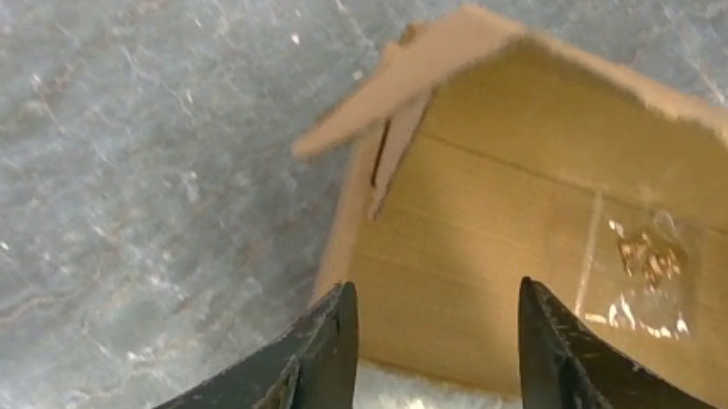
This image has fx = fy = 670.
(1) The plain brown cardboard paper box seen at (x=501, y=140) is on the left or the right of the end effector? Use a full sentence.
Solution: Compared with the jaws, the plain brown cardboard paper box seen at (x=501, y=140) is off to the right.
